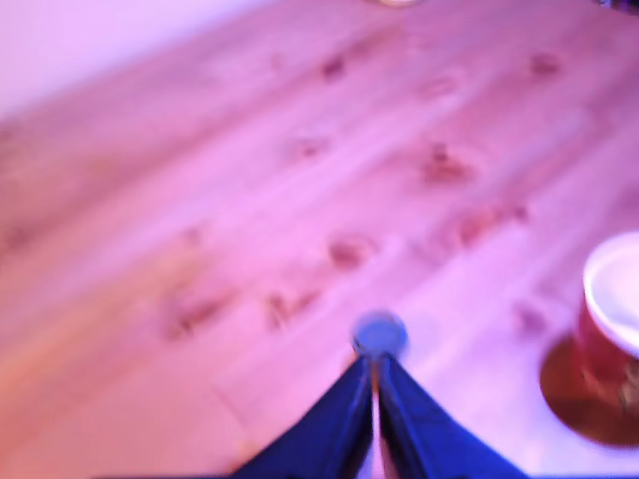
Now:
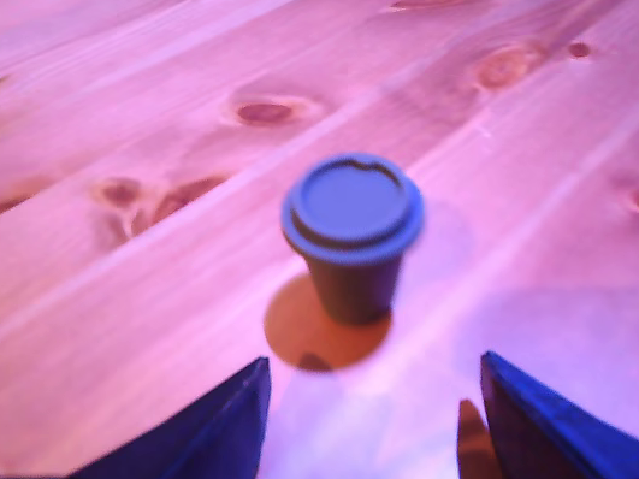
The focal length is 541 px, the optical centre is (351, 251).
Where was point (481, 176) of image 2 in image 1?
[449, 299]
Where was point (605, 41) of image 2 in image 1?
[538, 206]
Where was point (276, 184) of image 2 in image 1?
[347, 298]
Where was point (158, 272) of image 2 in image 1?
[295, 344]
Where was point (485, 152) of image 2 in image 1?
[453, 284]
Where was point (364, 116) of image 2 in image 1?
[394, 256]
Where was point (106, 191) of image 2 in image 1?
[268, 298]
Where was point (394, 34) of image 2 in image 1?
[417, 196]
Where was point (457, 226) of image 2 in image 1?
[432, 327]
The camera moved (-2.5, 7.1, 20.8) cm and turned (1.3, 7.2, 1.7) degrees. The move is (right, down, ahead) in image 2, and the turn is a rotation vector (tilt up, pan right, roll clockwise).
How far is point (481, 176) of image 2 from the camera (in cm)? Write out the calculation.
Match in image 1: (449, 299)
Lens distortion: small
Corrected for the turn = (449, 299) rotated by (-1.3, -7.2, -1.7) degrees = (382, 309)
Disparity in y = 309 - 176 = 133 px
Pixels from centre = 309 - 251 = 58 px
Depth = (focal length * move down - pixels from centre * move ahead) / disparity = (541 * 7.1 - 58 * 20.8) / 133 = (3841.1 - 1206.4) / 133 = 2634.7 / 133 = 19.8 cm
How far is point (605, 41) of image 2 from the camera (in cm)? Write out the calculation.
Match in image 1: (538, 206)
Lens distortion: small
Corrected for the turn = (538, 206) rotated by (-1.3, -7.2, -1.7) degrees = (463, 215)
Disparity in y = 215 - 41 = 174 px
Pixels from centre = 215 - 251 = -36 px
Depth = (focal length * move down - pixels from centre * move ahead) / disparity = (541 * 7.1 - (-36) * 20.8) / 174 = (3841.1 - (-748.8)) / 174 = 4589.9 / 174 = 26.4 cm
